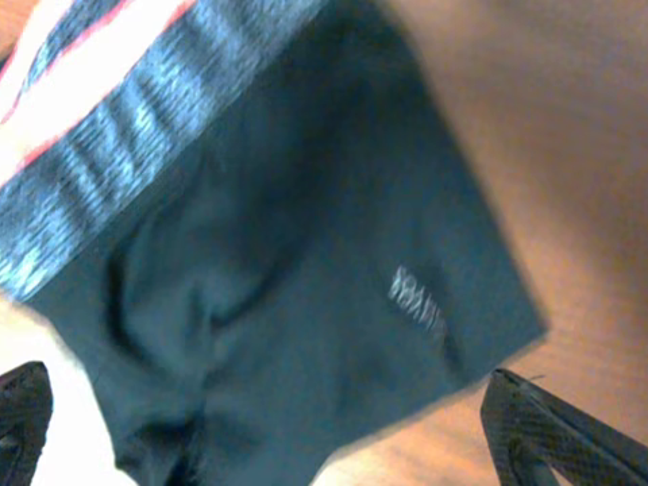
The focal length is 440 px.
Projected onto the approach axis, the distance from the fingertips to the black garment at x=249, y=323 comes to 4.3 in.
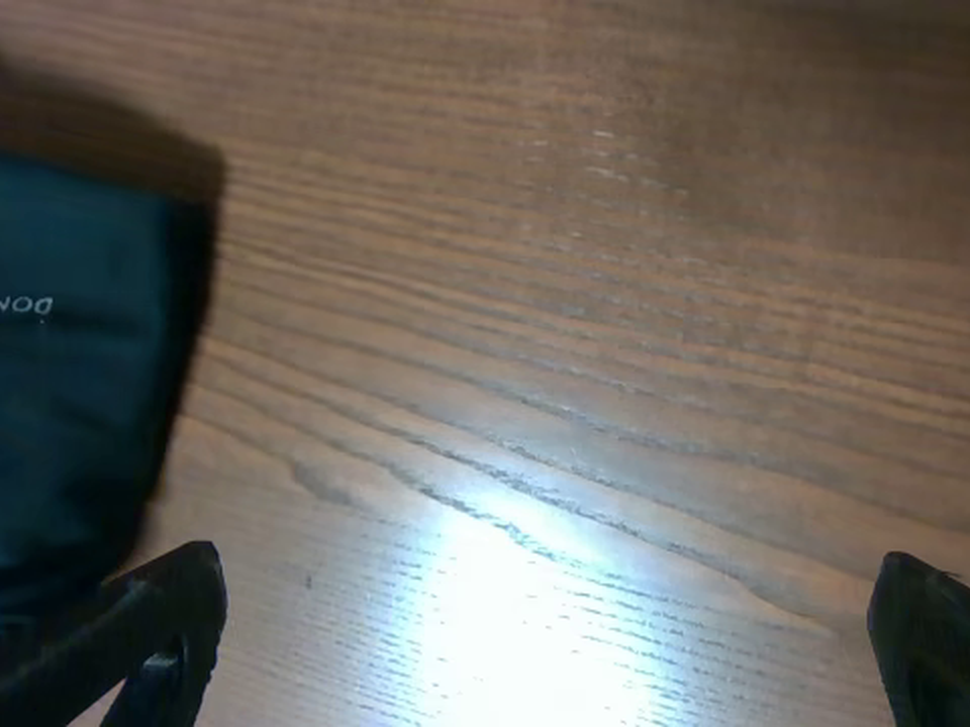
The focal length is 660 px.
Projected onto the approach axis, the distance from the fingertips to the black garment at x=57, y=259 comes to 6.6 in.
